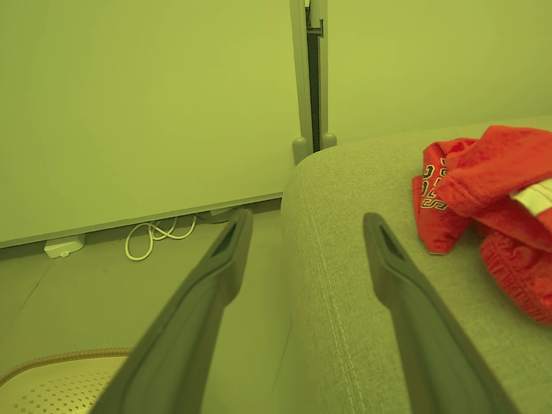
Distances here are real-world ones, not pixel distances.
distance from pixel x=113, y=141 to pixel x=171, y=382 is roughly 0.741m
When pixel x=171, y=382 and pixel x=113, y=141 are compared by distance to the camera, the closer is pixel x=171, y=382.
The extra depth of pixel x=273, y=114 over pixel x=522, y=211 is 0.520m.
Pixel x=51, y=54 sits 0.564m from the camera.
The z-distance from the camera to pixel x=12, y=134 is 0.647m.
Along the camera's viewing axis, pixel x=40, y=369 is 0.429m out.
